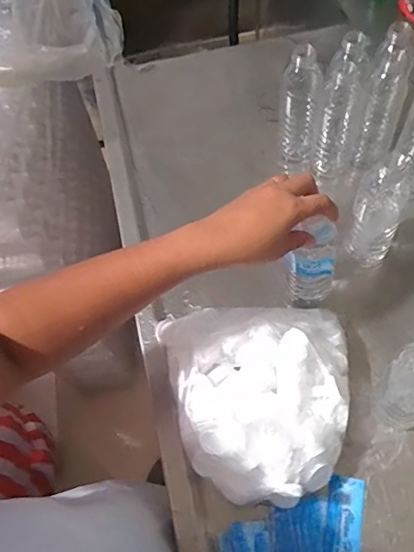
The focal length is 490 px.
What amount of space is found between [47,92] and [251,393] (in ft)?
2.702

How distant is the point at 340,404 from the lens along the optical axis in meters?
0.506

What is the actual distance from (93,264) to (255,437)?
0.226 m

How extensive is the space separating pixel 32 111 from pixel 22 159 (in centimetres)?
16.1

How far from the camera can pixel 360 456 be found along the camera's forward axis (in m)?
0.529

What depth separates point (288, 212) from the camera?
45.1 cm

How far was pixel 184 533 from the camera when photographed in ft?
1.663

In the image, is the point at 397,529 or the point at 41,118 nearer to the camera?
the point at 397,529

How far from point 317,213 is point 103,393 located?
116.1 cm

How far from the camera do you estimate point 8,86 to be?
65.8cm

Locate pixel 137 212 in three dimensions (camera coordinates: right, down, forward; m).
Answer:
(-0.104, -0.094, 0.741)

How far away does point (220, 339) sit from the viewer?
536 millimetres

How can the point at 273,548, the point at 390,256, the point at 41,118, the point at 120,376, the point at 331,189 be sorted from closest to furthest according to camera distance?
the point at 273,548 → the point at 390,256 → the point at 331,189 → the point at 41,118 → the point at 120,376

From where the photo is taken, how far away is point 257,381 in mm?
521

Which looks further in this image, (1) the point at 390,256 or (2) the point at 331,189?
(2) the point at 331,189

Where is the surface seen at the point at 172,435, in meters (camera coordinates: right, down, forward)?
(-0.040, 0.189, 0.585)

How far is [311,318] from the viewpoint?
571 millimetres

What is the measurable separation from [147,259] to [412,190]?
0.442 m

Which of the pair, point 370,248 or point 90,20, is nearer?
point 370,248

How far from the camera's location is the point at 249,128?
0.800m

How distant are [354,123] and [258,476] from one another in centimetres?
47.8

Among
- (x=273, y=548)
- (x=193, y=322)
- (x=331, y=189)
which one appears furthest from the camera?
(x=331, y=189)

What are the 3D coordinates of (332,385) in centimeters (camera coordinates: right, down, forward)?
(13.3, 11.5, 51.3)
